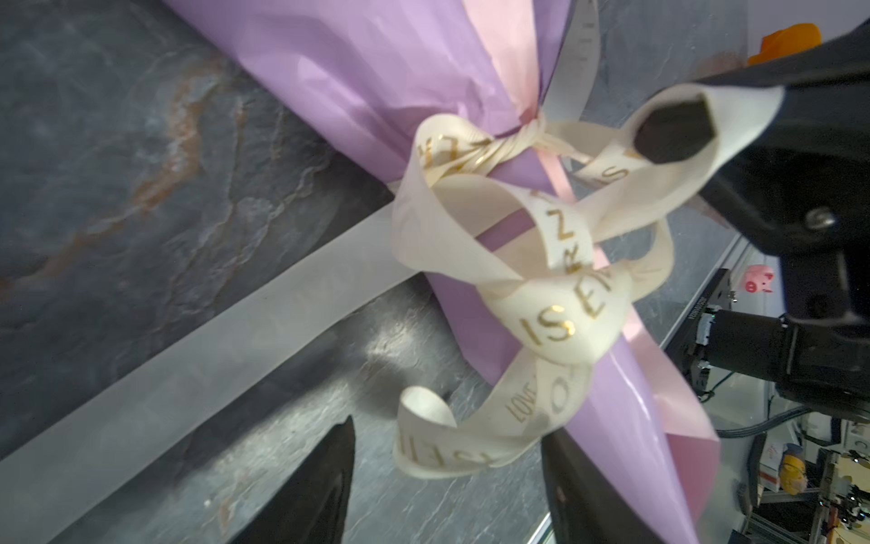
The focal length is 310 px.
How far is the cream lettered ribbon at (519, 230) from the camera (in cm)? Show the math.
Actual span ≈ 6.7 cm
Opposite edges: (411, 159), (630, 304)
Span in the image = √((630 - 411)² + (304 - 159)²) = 263 px
Distance = focal length · actual span / span in the image = 310 · 6.7 / 263 = 7.9 cm
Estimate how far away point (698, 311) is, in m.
0.347
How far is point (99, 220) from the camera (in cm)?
8.4
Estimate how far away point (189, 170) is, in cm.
9.4
